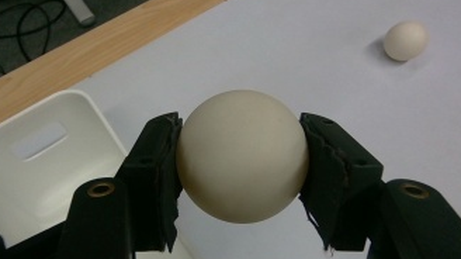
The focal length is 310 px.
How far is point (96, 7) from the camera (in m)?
1.40
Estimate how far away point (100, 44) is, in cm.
40.7
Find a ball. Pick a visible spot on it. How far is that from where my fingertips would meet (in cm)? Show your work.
Where the fingertips would meet: at (236, 149), depth ≈ 11.4 cm
Ball: at (406, 38), depth ≈ 30.4 cm
Forward = object depth - fingertip depth = 30.4 - 11.4 = 19.0 cm
Right of the fingertips ≈ 18.7 cm
Down from the fingertips ≈ -9.8 cm
Total distance = √(forward² + right² + down²) = √(19.0² + 18.7² + (-9.8)²) = 28.4 cm
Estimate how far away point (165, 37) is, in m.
0.37
